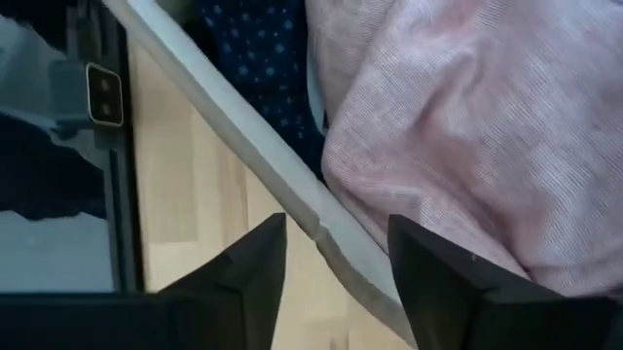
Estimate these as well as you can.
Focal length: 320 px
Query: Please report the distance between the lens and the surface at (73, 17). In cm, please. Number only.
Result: 25.2
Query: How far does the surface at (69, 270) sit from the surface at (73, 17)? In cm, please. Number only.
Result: 21.5
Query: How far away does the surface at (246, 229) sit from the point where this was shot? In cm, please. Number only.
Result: 29.9
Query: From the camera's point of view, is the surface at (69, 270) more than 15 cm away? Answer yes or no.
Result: yes
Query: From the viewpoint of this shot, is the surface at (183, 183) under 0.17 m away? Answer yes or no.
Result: no
